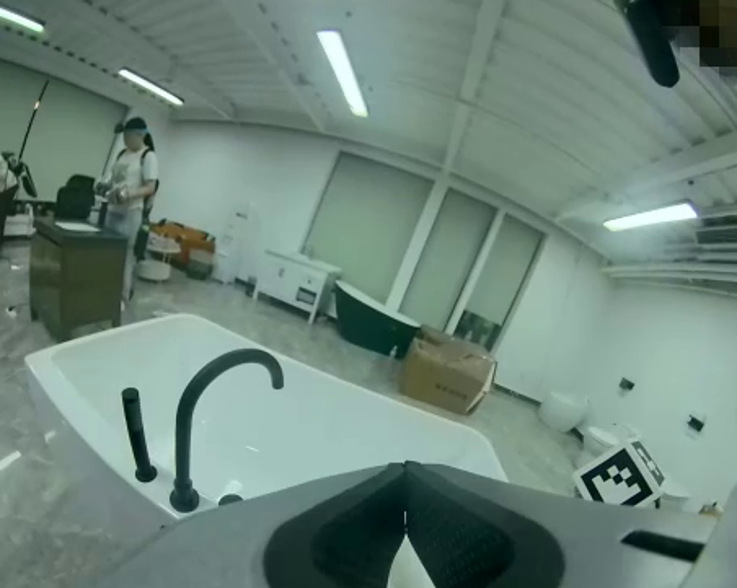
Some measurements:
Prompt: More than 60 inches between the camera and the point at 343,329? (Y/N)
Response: Y

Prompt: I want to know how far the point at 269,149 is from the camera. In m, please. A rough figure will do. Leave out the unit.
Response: 3.93

